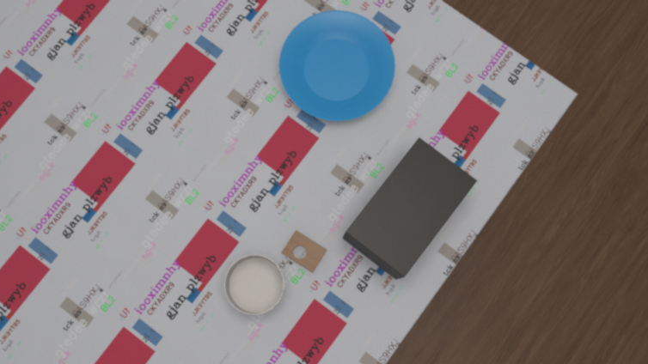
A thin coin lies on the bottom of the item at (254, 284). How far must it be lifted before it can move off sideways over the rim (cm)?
4.6 centimeters

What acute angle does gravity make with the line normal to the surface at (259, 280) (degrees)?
0 degrees

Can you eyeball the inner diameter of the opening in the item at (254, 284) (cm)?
9.2 centimeters

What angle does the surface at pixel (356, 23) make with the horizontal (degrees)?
31 degrees

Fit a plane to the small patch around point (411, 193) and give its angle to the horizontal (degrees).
0 degrees

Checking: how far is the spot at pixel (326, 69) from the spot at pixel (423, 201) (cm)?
30.3 centimeters

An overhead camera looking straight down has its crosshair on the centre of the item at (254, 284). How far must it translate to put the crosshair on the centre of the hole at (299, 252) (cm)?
9.0 centimeters

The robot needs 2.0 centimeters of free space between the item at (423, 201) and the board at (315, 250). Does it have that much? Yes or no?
yes

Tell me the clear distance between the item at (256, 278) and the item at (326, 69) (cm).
25.1 centimeters

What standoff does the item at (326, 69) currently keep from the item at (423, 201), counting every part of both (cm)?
9.2 centimeters

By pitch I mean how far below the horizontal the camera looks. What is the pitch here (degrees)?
79 degrees

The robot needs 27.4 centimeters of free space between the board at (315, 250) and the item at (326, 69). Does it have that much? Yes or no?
no

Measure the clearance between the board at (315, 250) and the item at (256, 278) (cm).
2.1 centimeters

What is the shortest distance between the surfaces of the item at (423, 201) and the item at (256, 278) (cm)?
11.5 centimeters

